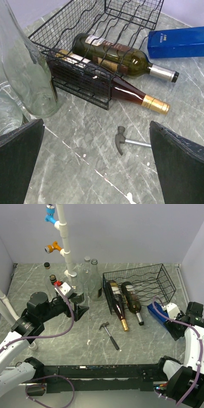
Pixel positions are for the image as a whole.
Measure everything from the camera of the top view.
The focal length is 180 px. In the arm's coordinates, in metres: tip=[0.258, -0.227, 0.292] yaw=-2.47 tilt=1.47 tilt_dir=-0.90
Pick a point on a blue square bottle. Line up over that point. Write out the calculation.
Blue square bottle: pixel (191, 41)
Where the gripper would land: (96, 185)
Offset right in the image ~ 0.235 m
Offset up in the image ~ 0.325 m
Image right, in the arm's axes = (cos(yaw), sin(yaw)) = (cos(-2.47), sin(-2.47)) = (-0.783, -0.622)
Image up, in the arm's axes = (-sin(yaw), cos(yaw)) = (0.622, -0.783)
Move = offset right * image right + offset up * image up = 0.235 * (-0.783, -0.622) + 0.325 * (0.622, -0.783) = (0.018, -0.401) m
New position = tip + move = (0.258, -0.227) + (0.018, -0.401) = (0.276, -0.628) m
Distance to move = sqrt(0.018**2 + (-0.401)**2) = 0.401 m
Lined up to begin with (within 0.02 m)? 0.401 >= 0.02, so no
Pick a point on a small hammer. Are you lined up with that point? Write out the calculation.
Small hammer: pixel (128, 141)
Where the gripper would land: (96, 185)
Offset right in the image ~ 0.069 m
Offset up in the image ~ 0.092 m
Image right, in the arm's axes = (cos(yaw), sin(yaw)) = (cos(-2.47), sin(-2.47)) = (-0.783, -0.622)
Image up, in the arm's axes = (-sin(yaw), cos(yaw)) = (0.622, -0.783)
Move = offset right * image right + offset up * image up = 0.069 * (-0.783, -0.622) + 0.092 * (0.622, -0.783) = (0.003, -0.115) m
New position = tip + move = (0.258, -0.227) + (0.003, -0.115) = (0.261, -0.342) m
Distance to move = sqrt(0.003**2 + (-0.115)**2) = 0.115 m
Lined up (within 0.02 m)? 0.115 >= 0.02, so no
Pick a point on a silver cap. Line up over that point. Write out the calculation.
Silver cap: pixel (163, 72)
Where the gripper would land: (96, 185)
Offset right in the image ~ 0.158 m
Offset up in the image ~ 0.249 m
Image right, in the arm's axes = (cos(yaw), sin(yaw)) = (cos(-2.47), sin(-2.47)) = (-0.783, -0.622)
Image up, in the arm's axes = (-sin(yaw), cos(yaw)) = (0.622, -0.783)
Move = offset right * image right + offset up * image up = 0.158 * (-0.783, -0.622) + 0.249 * (0.622, -0.783) = (0.031, -0.293) m
New position = tip + move = (0.258, -0.227) + (0.031, -0.293) = (0.289, -0.520) m
Distance to move = sqrt(0.031**2 + (-0.293)**2) = 0.295 m
Lined up to begin with (within 0.02 m)? 0.295 >= 0.02, so no
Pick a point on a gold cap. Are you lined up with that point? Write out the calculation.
Gold cap: pixel (156, 104)
Where the gripper would land: (96, 185)
Offset right in the image ~ 0.133 m
Offset up in the image ~ 0.166 m
Image right, in the arm's axes = (cos(yaw), sin(yaw)) = (cos(-2.47), sin(-2.47)) = (-0.783, -0.622)
Image up, in the arm's axes = (-sin(yaw), cos(yaw)) = (0.622, -0.783)
Move = offset right * image right + offset up * image up = 0.133 * (-0.783, -0.622) + 0.166 * (0.622, -0.783) = (-0.001, -0.213) m
New position = tip + move = (0.258, -0.227) + (-0.001, -0.213) = (0.257, -0.440) m
Distance to move = sqrt((-0.001)**2 + (-0.213)**2) = 0.213 m
Lined up (within 0.02 m)? 0.213 >= 0.02, so no
